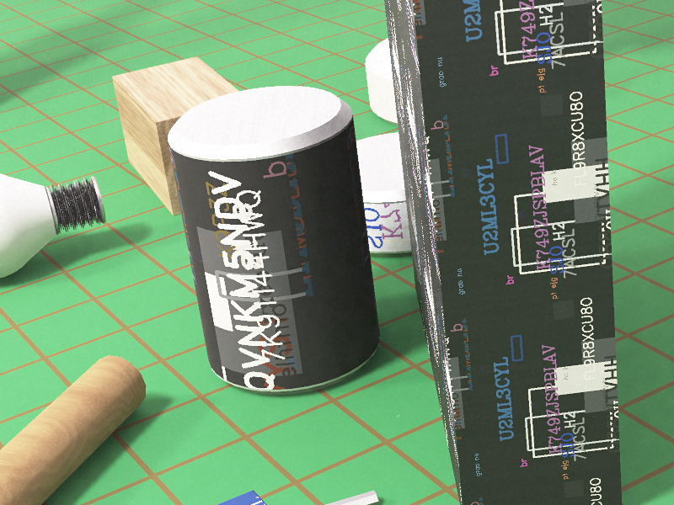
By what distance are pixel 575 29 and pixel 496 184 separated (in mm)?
52

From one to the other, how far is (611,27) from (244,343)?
1.640ft

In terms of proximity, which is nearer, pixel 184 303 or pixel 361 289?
pixel 361 289

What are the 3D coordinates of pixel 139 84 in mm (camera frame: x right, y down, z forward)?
(-112, -96, 793)

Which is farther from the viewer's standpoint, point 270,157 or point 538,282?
point 270,157

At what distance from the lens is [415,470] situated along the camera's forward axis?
1.677 feet

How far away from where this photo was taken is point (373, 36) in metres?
1.01

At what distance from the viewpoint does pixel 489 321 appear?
44.0cm

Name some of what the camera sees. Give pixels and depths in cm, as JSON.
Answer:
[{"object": "can", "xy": [277, 237], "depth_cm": 53.6}]

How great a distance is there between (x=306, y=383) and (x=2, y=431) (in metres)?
0.13

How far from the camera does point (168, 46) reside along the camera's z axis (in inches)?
41.38

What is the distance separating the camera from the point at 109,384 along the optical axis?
54.9 cm

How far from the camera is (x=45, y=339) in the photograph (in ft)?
2.10

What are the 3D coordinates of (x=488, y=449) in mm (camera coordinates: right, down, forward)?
(50, 65, 460)

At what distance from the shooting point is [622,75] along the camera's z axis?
87.1cm

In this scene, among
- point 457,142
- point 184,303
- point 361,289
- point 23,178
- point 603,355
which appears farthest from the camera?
point 23,178

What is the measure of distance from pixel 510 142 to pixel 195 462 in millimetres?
195

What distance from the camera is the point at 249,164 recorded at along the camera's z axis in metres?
0.52
